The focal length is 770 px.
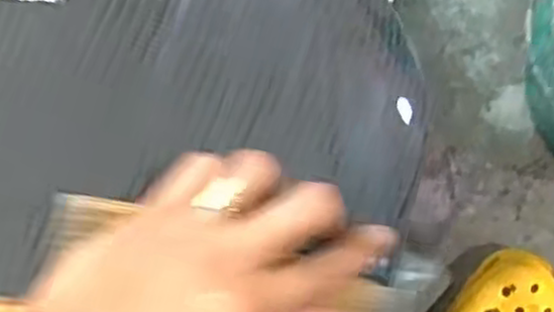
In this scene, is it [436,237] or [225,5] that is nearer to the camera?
[225,5]

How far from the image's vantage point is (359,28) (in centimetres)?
37.9

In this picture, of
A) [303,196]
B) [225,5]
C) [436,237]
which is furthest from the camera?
[436,237]

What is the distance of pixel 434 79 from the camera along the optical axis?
65.1cm

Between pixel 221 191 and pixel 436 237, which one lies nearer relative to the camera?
pixel 221 191

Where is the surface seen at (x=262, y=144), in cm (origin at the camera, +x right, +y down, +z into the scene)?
(-0.6, -0.5, 37.2)

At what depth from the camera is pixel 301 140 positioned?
1.225ft

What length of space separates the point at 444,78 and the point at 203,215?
1.273 feet

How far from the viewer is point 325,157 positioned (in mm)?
375

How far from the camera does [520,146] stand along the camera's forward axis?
64.6 cm

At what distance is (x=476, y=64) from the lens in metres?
0.649

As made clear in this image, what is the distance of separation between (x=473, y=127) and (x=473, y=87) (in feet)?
0.114

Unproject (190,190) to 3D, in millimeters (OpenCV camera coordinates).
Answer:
(-35, 14, 323)

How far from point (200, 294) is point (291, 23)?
0.476ft

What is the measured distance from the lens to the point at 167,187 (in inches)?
12.97

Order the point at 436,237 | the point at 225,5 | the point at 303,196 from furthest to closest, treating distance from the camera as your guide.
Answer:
1. the point at 436,237
2. the point at 225,5
3. the point at 303,196

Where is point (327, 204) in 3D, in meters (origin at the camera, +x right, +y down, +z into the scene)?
(0.022, 0.020, 0.324)

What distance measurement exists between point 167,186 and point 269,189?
0.144 feet

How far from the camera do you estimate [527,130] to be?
0.645 meters

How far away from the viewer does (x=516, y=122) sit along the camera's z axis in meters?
0.646

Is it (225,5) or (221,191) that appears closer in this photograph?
(221,191)

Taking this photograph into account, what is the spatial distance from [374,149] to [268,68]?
0.065 meters

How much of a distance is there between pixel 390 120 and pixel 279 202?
91 mm
